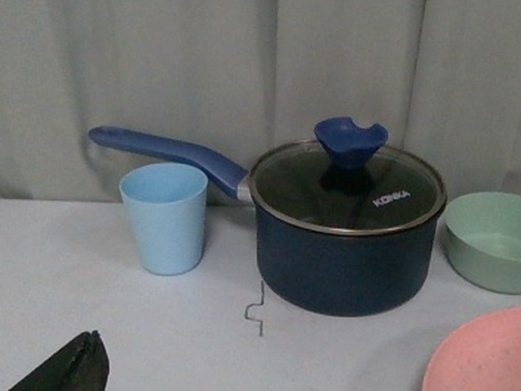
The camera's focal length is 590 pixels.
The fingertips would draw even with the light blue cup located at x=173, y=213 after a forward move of 0.35 m.
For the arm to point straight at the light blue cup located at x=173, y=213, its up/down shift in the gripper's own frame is 0.18 m down.
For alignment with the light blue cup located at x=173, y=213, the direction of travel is left.
